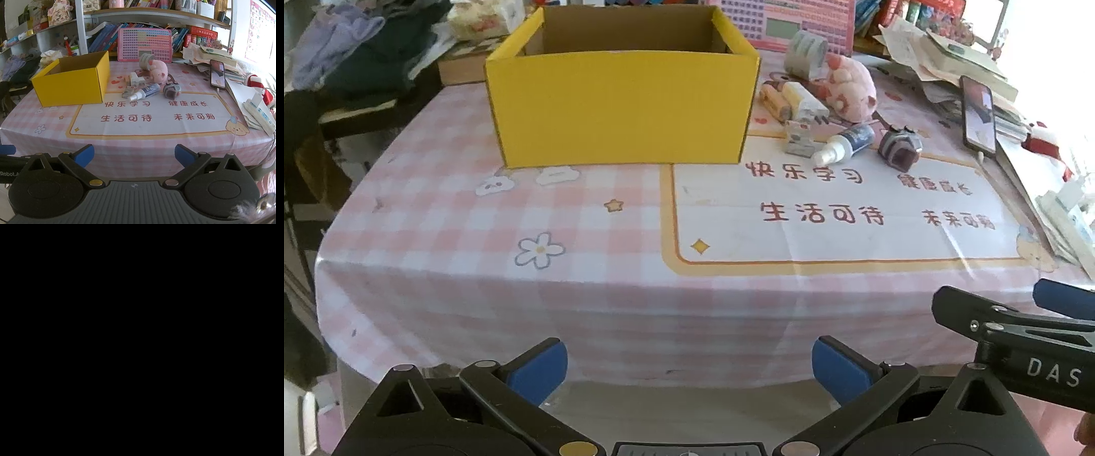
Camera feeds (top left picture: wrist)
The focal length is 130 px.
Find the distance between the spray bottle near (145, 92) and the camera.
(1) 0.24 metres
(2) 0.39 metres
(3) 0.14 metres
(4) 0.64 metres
2
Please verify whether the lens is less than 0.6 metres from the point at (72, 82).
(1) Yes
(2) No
1
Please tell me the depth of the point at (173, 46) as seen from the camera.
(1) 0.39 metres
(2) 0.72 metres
2
